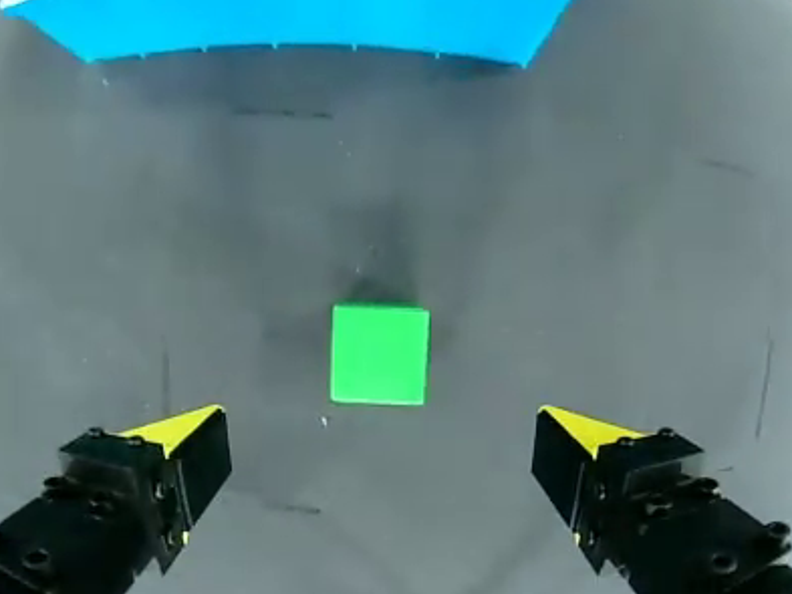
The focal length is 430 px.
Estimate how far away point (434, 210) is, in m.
0.156
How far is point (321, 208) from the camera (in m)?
0.155
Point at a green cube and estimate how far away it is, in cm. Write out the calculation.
Location: (379, 339)
Endpoints: (378, 404), (381, 305)
Size in pixels = sqrt((381 - 378)^2 + (404 - 305)^2) = 99 px
True size: about 3.0 cm
Depth = focal length * true size / size in pixels = 430 * 3.0 / 99 = 13.0 cm
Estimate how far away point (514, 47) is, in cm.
14.7
